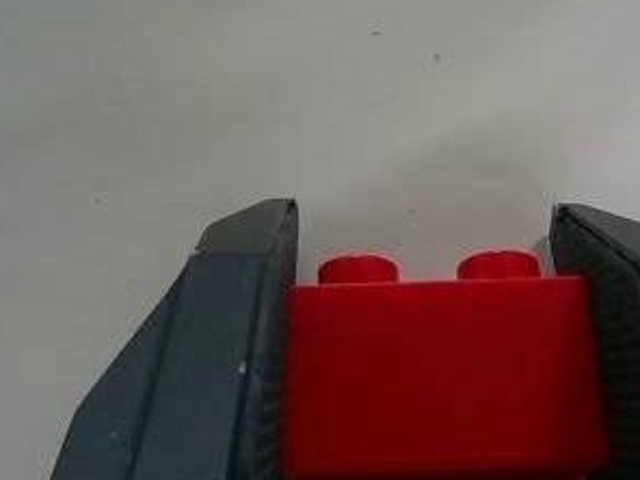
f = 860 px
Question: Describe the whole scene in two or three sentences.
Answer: A red toy brick with two round studs visible on top sits between two dark gripper fingers with ridged inner faces. Behind it is a plain, pale grey surface with a few tiny dark specks.

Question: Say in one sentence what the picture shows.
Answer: The picture shows a close view of a red studded block between the dark jaws of a gripper, against a plain light grey surface.

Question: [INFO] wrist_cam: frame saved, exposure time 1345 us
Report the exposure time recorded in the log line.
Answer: 1345 us

Question: how far away is the point at (130, 107) from the camera in this shot
Report lengths in cm.
Answer: Estimated at 11.8cm.

Question: How far into the scene is the point at (483, 217), counting from the camera in cm?
Answer: The depth is 9.8cm.

Question: From the camera, how far is the red block at (446, 375) in cm?
Answer: I'd say 8.8cm.

Question: Could you estimate how far the point at (612, 355) is from the camera in cm?
Answer: 8.4cm or so.

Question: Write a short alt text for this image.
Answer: Red toy brick between two dark gripper fingers.

